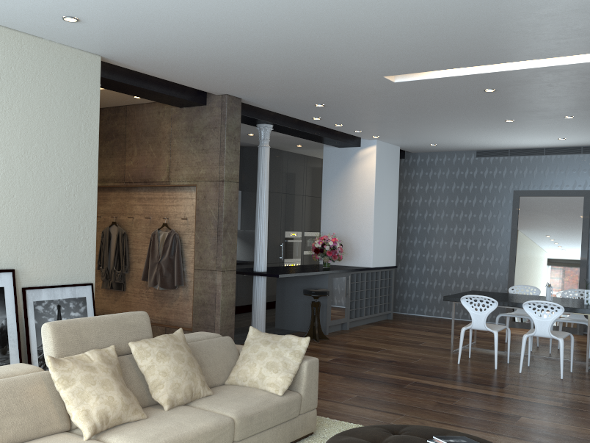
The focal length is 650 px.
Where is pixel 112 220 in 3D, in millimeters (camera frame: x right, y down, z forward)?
(-2360, -18, 8377)

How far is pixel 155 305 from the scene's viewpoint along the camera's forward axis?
7.93m

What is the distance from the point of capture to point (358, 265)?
10.7 m

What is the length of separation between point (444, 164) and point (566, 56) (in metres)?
6.21

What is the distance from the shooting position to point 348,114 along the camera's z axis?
8315mm

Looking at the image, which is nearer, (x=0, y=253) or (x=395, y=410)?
(x=0, y=253)

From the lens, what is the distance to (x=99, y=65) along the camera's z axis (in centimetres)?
576

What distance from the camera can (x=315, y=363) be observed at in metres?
4.70

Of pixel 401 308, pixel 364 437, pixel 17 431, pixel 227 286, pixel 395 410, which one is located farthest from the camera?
pixel 401 308

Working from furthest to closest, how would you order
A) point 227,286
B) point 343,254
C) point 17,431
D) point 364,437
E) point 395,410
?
point 343,254, point 227,286, point 395,410, point 364,437, point 17,431

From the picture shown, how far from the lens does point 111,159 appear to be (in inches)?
325

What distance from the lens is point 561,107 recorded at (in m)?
7.50

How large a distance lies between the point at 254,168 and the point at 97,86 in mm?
6178

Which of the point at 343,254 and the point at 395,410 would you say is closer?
the point at 395,410

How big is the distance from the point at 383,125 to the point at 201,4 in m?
5.13

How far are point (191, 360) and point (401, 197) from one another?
8.55m

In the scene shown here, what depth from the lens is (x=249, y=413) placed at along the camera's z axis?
404cm

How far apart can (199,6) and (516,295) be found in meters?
6.08

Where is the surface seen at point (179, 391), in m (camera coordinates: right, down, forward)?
(-0.72, 1.07, 4.03)

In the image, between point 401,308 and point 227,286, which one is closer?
point 227,286

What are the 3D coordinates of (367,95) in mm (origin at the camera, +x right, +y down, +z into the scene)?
(787, -1366, 7160)

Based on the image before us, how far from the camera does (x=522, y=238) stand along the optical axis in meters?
11.0

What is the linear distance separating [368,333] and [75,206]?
5.41 metres
